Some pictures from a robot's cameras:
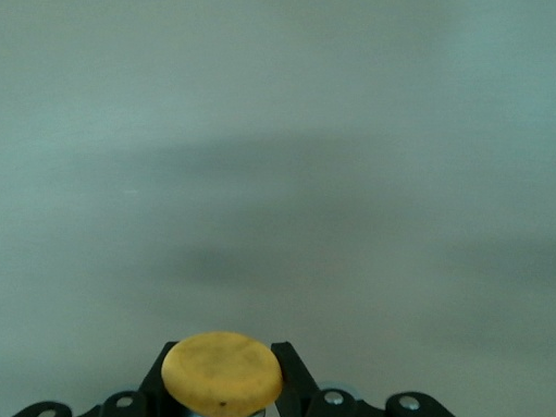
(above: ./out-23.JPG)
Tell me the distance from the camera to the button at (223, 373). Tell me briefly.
Close to 12.2 cm.
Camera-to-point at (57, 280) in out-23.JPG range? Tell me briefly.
Somewhere near 39.2 cm.
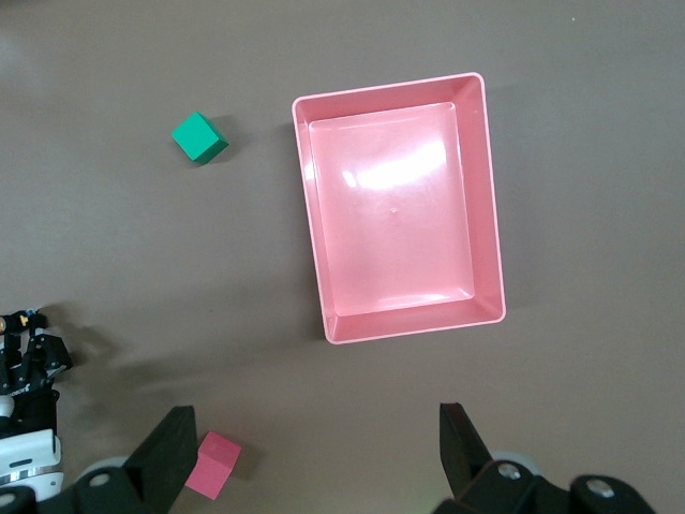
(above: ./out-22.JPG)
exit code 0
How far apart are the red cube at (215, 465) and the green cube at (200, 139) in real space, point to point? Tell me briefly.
That's roughly 48.4 cm.
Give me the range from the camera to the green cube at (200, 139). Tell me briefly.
Somewhere near 57.3 cm.
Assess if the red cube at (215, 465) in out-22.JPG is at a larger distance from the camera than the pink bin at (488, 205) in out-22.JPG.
yes
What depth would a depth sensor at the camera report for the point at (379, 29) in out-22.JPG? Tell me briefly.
Around 59.9 cm.
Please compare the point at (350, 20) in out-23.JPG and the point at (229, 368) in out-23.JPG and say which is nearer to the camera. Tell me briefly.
The point at (229, 368) in out-23.JPG is nearer the lens.
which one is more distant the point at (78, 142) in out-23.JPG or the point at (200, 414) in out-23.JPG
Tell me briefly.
Probably the point at (78, 142) in out-23.JPG.
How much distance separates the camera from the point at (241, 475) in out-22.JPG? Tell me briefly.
That's 68.8 cm.
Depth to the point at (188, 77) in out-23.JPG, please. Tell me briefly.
Roughly 32.4 cm.
